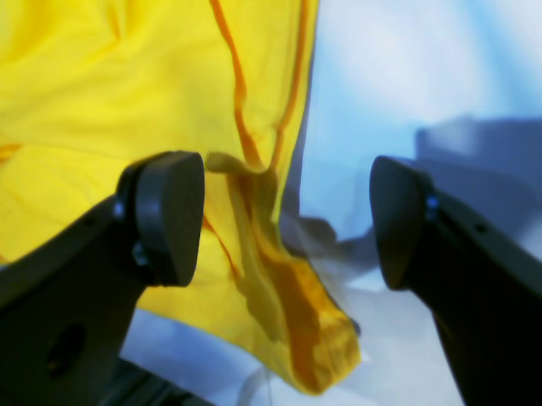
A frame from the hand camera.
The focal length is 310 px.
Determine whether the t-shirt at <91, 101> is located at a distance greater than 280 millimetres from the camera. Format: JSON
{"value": false}

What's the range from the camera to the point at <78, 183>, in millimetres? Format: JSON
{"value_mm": 172}

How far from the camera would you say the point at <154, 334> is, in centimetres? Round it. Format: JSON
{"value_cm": 24}

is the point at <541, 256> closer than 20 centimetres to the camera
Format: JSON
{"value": true}

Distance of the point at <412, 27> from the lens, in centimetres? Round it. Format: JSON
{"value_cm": 9}

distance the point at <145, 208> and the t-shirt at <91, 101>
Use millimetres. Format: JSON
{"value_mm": 99}

